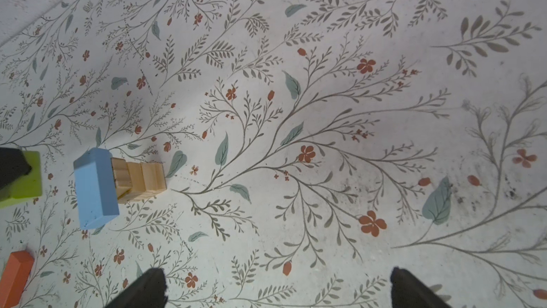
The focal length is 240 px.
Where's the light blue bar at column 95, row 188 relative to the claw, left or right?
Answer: Hmm, left.
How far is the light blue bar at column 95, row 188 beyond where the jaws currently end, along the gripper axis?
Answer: The light blue bar at column 95, row 188 is 4.1 inches ahead.
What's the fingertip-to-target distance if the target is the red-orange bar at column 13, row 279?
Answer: 16.7 inches in a straight line.
